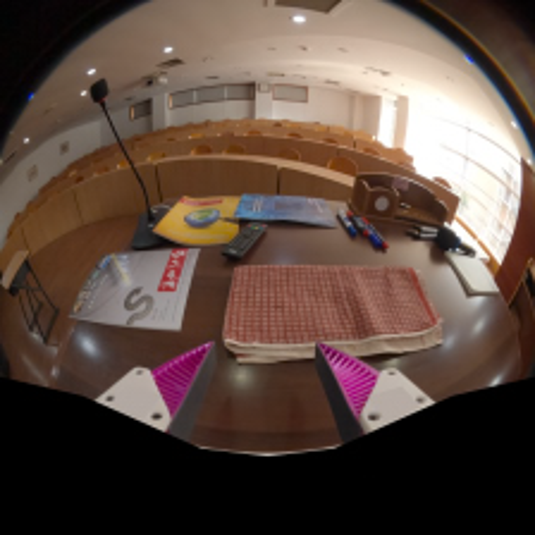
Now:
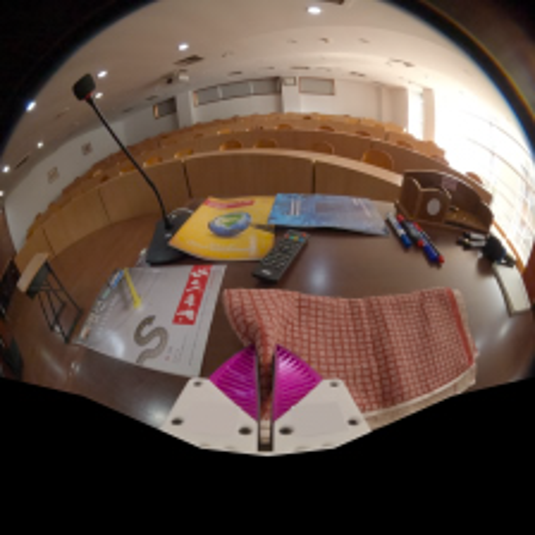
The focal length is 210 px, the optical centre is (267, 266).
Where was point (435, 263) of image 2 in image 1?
[380, 249]
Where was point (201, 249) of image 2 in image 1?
[179, 236]
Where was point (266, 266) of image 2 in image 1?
[232, 246]
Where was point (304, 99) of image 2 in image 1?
[276, 105]
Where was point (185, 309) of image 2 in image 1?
[167, 280]
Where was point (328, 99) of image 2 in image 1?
[300, 106]
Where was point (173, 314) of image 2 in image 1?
[157, 284]
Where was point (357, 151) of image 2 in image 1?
[323, 158]
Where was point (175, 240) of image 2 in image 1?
[157, 228]
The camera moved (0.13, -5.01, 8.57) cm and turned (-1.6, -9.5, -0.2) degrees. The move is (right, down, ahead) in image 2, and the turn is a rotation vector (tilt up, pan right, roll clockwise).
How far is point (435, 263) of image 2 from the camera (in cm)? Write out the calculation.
Match in image 1: (380, 249)
Lens distortion: too large to triangulate
Estimated depth ≈ 33.4 cm
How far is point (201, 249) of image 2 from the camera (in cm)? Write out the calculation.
Match in image 1: (179, 236)
Lens distortion: too large to triangulate
Estimated depth ≈ 39.9 cm
